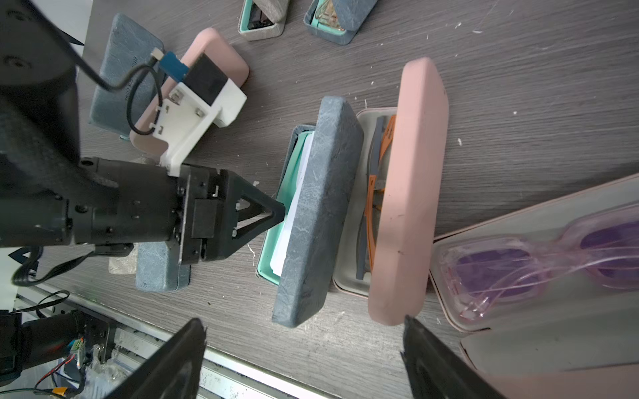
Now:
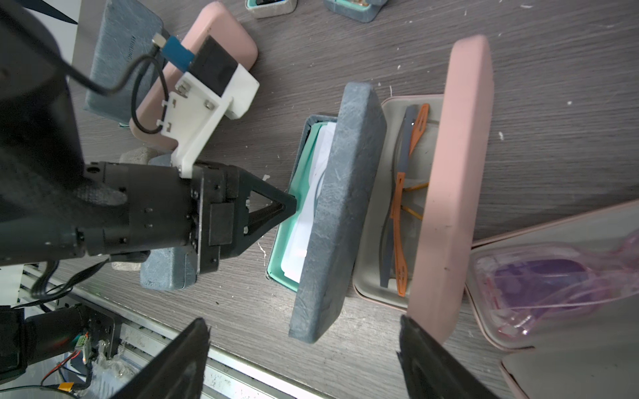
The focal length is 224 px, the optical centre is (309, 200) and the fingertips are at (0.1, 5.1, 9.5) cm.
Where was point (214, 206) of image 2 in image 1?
[199, 202]
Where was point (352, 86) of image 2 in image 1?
[328, 99]
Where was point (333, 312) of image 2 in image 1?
[314, 301]
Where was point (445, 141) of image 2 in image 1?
[398, 144]
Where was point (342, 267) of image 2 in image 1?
[322, 260]
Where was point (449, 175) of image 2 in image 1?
[401, 172]
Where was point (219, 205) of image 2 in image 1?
[203, 201]
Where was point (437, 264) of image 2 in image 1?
[392, 249]
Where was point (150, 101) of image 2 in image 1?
[149, 114]
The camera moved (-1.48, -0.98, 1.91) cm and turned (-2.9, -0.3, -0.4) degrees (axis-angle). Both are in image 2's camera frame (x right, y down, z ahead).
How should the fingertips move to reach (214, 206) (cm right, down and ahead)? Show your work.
Match in image 1: (199, 202)
Lens distortion: small
With the camera's turn undone = (199, 202) rotated by (2.9, 0.3, 0.4) degrees = (200, 190)
Parallax in y = 190 - 206 = -16 px
Pixels from centre = 190 - 200 = -10 px
Depth = (focal length × move down - pixels from centre × move ahead) / parallax = (224 × (-0.98) - (-10) × 1.91) / (-16) = (-219.52 - (-19.1)) / (-16) = -200.42 / (-16) = 12.5 cm
Right of the camera = (x - centre x) × depth / focal length = (214 - 309) × 12.5 / 224 = -5.3 cm
Down from the camera = (y - centre y) × depth / focal length = (206 - 200) × 12.5 / 224 = 0.3 cm
Offset = (right, down, depth) - fingertips = (-5.3, 0.3, 12.5) - (0.1, 5.1, 9.5) = (-5.4, -4.8, 3.0) cm
Between the fingers? no
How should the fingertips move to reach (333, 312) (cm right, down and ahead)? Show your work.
Match in image 1: (314, 301)
Lens distortion: small
With the camera's turn undone = (314, 301) rotated by (2.9, 0.3, 0.4) degrees = (314, 288)
Parallax in y = 288 - 312 = -24 px
Pixels from centre = 288 - 200 = 88 px
Depth = (focal length × move down - pixels from centre × move ahead) / parallax = (224 × (-0.98) - 88 × 1.91) / (-24) = (-219.52 - 168.08) / (-24) = -387.6 / (-24) = 16.2 cm
Right of the camera ≈ 1.7 cm
Down from the camera ≈ 7.5 cm
Offset = (right, down, depth) - fingertips = (1.7, 7.5, 16.2) - (0.1, 5.1, 9.5) = (1.6, 2.4, 6.7) cm
Between the fingers? no
